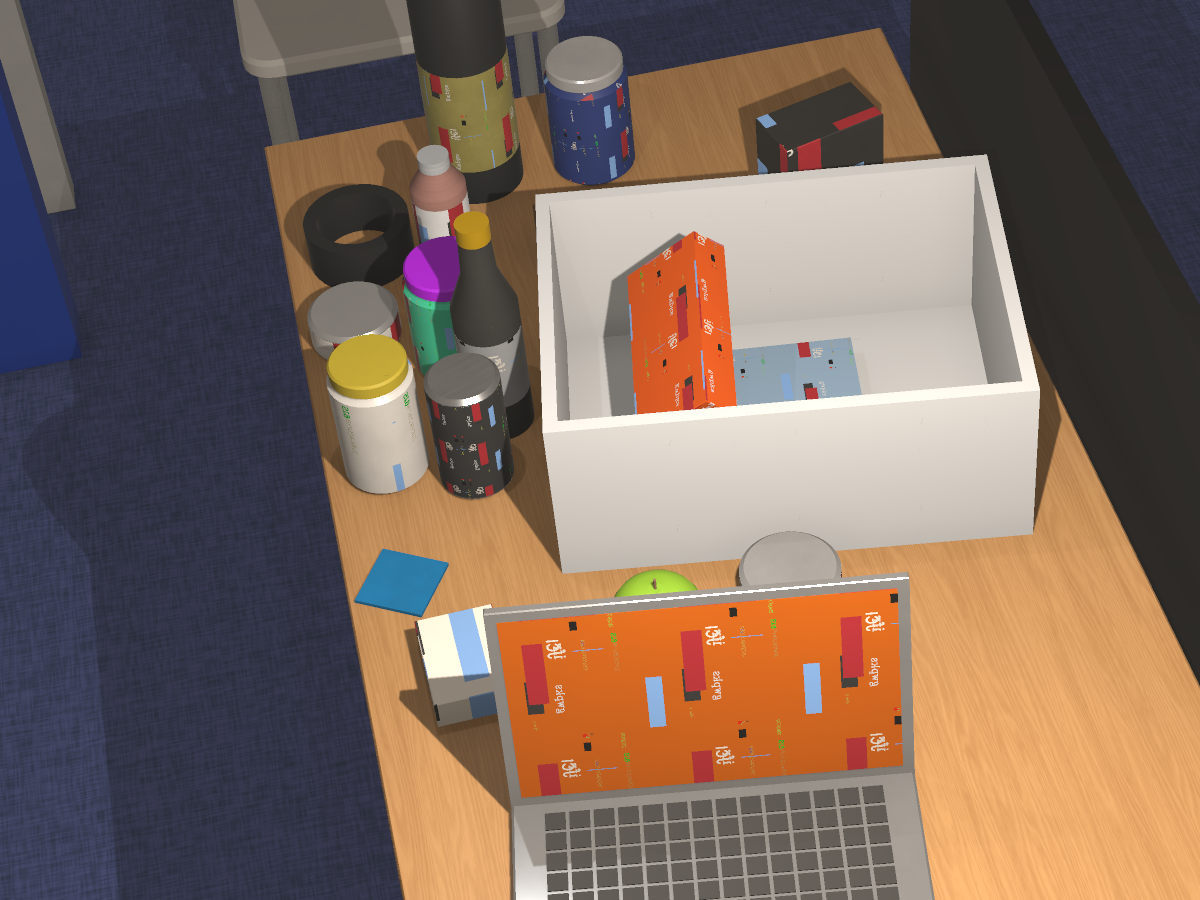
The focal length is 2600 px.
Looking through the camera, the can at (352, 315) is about 2.42m away.
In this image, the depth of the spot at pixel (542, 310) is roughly 2.20m.
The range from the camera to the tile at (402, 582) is 2.22m.
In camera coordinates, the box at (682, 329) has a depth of 2.18m.
